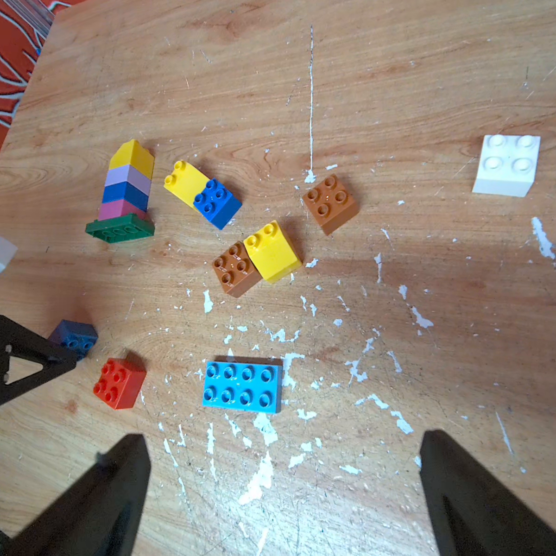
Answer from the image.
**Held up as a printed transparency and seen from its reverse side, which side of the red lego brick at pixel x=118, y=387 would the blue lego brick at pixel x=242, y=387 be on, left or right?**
left

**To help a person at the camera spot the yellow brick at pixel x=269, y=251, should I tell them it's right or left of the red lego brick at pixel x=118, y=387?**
right

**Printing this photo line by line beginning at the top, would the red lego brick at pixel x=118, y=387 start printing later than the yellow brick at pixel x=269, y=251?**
yes

